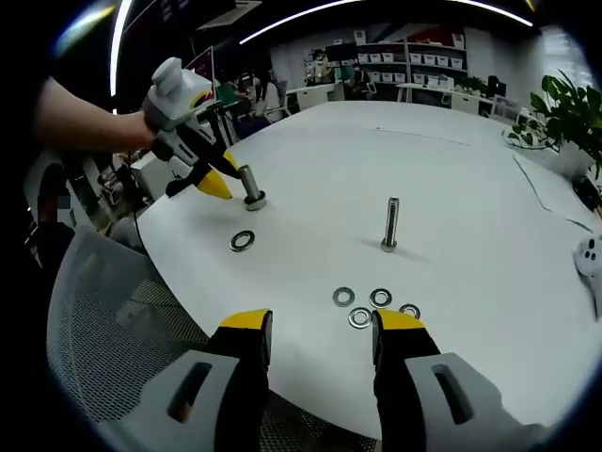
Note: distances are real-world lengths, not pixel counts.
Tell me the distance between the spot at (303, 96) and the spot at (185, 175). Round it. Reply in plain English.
The distance is about 3.95 m.

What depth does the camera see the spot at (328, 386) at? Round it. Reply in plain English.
Somewhere near 0.11 m.

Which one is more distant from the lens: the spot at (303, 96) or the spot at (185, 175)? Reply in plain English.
I'd go with the spot at (303, 96).

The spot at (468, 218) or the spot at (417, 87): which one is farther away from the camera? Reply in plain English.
The spot at (417, 87) is deeper.

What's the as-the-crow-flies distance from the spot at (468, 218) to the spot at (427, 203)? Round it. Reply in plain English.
I get 0.06 m.

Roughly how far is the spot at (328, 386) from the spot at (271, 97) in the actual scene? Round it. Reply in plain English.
roughly 2.73 m

